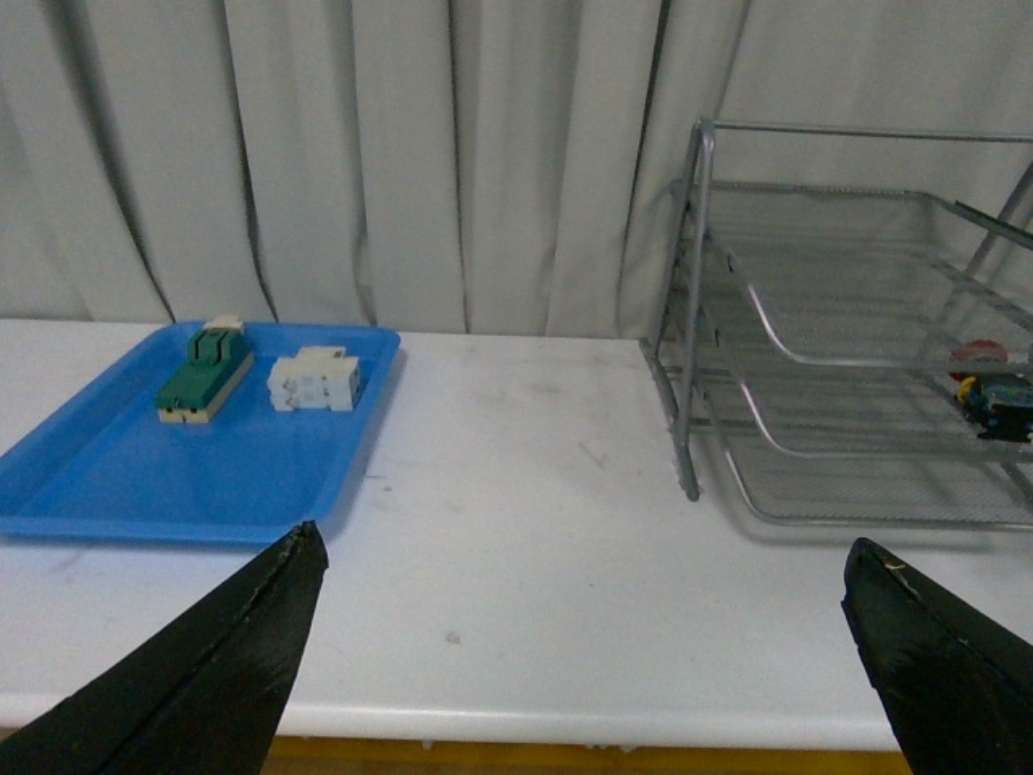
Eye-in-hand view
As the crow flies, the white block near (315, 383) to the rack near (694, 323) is 34.2 cm.
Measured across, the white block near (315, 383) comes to 8.4 cm.
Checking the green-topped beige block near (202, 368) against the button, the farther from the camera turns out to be the green-topped beige block.
